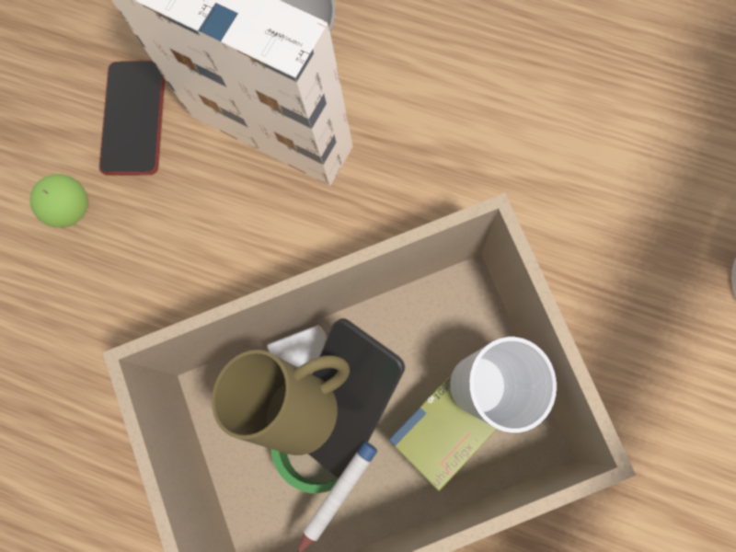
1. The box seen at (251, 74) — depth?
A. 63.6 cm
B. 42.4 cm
A
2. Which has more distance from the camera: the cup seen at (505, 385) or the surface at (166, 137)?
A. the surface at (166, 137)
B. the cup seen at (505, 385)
A
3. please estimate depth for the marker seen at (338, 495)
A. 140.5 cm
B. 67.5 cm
B
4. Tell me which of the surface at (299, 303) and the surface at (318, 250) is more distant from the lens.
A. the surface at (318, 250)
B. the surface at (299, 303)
A
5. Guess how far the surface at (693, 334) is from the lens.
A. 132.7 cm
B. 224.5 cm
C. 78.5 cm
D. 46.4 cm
C
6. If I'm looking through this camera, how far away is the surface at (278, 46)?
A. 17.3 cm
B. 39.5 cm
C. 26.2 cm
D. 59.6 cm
D
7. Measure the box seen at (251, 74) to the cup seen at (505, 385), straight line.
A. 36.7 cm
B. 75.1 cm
A
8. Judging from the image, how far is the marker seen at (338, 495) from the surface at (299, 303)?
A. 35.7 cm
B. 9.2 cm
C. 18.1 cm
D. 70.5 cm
C
